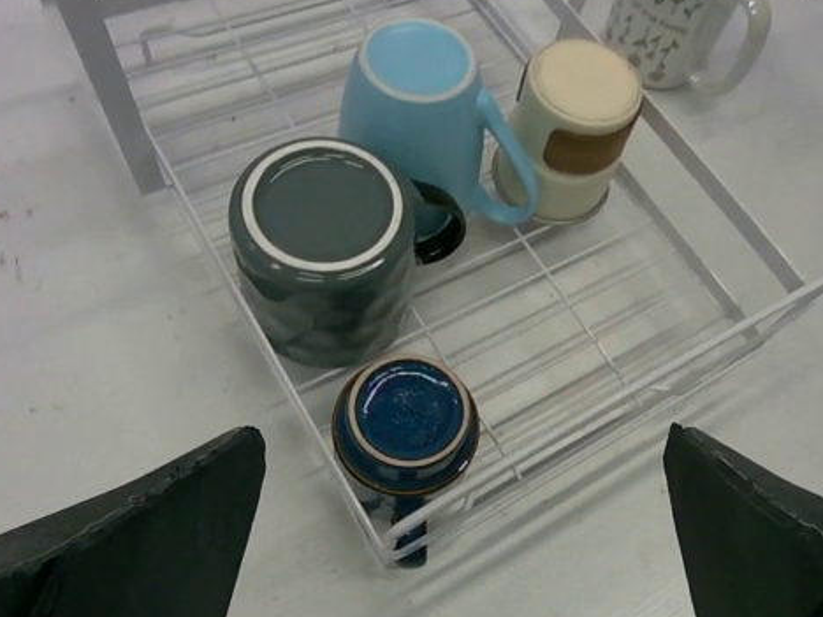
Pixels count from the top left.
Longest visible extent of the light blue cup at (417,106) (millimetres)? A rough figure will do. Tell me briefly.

Around 103 mm long.

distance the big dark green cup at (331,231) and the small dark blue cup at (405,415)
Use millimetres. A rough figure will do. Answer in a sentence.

I'd say 89 mm.

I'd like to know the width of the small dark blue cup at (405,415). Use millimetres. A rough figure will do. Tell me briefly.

Looks like 59 mm.

